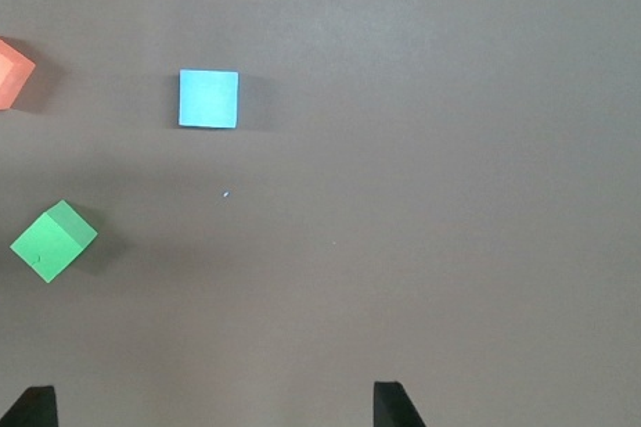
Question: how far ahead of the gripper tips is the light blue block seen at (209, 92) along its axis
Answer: 16.5 in from the fingertips.

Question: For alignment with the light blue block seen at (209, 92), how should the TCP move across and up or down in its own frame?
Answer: The gripper should go 1.1 in left and 4.8 in up.

